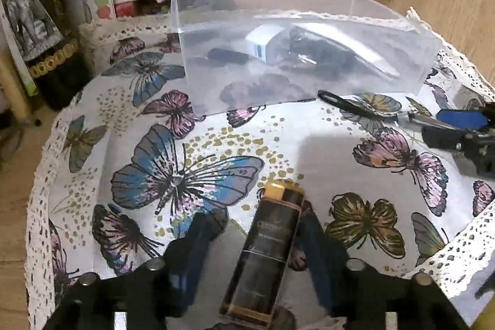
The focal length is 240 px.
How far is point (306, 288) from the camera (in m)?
0.102
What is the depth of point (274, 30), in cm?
13.7
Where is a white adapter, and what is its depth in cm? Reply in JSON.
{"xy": [262, 43], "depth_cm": 14.3}
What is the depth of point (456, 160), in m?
0.163
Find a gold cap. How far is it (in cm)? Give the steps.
Pixel: (274, 189)
Endpoints: (265, 186), (303, 195)
Size in the image = sqrt((303 - 265)**2 + (195 - 186)**2) = 39 px
Actual size ~ 2.2 cm
Distance = focal length * actual size / size in the image = 240 * 2.2 / 39 = 13.5 cm
